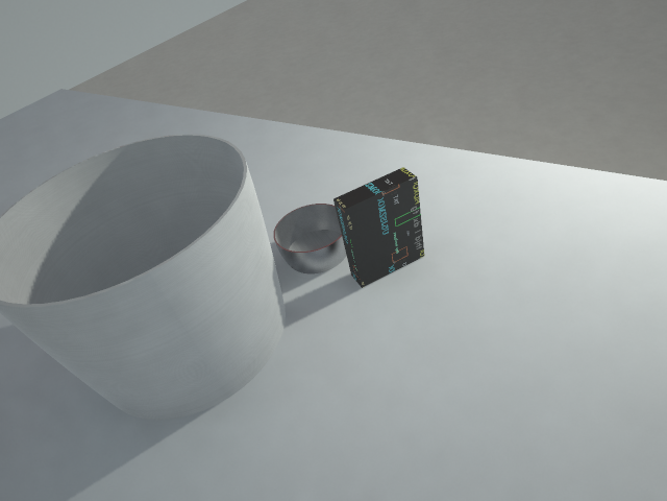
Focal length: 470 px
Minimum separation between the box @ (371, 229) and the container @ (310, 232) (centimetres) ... 2
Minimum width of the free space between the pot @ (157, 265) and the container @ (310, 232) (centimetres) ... 2
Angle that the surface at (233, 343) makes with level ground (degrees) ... 85
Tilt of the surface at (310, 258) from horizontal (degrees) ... 87
